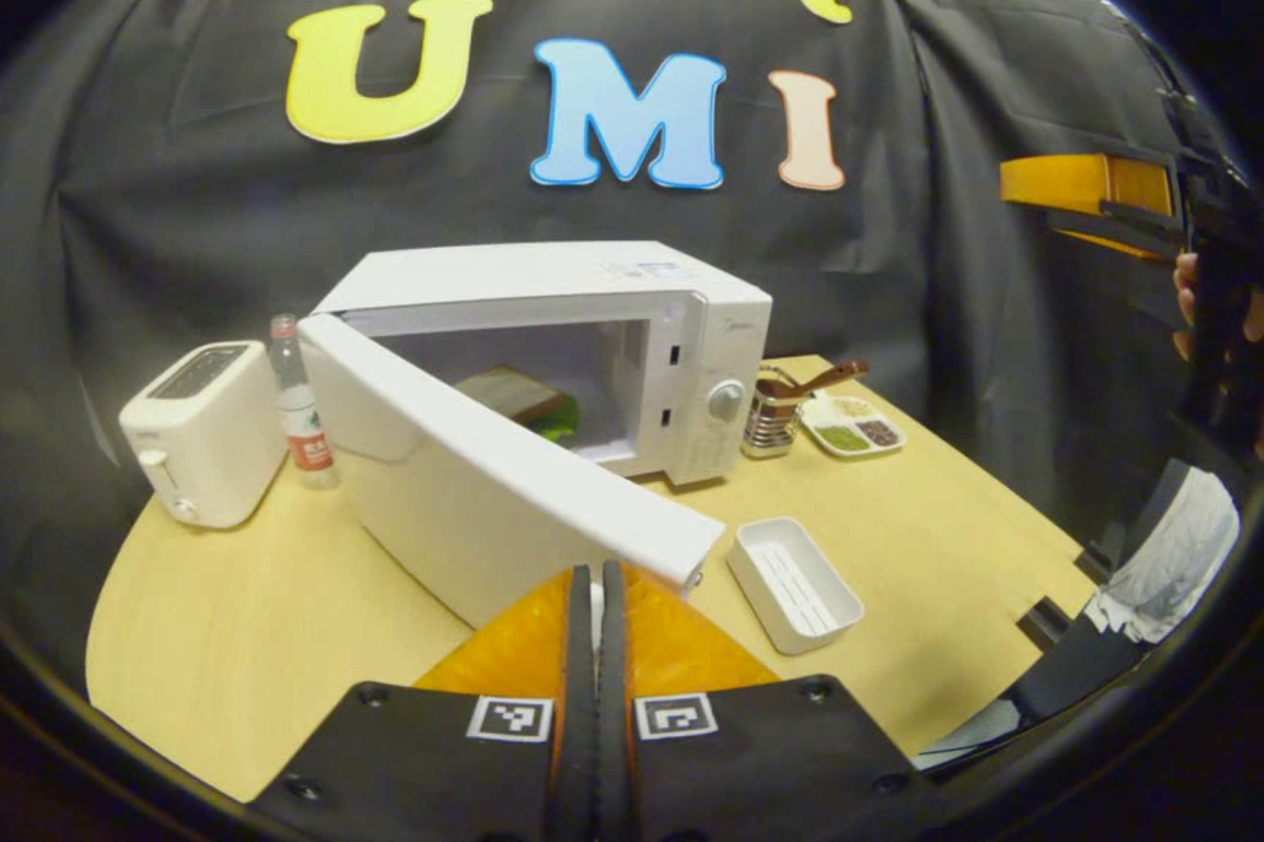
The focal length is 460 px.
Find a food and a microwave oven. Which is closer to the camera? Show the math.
Food: at (532, 405), depth ~ 56.3 cm
Microwave oven: at (596, 354), depth ~ 64.3 cm
Comparison: 56.3 < 64.3
Answer: food
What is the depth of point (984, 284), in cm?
75.0
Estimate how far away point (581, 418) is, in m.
0.607
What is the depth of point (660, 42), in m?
0.649
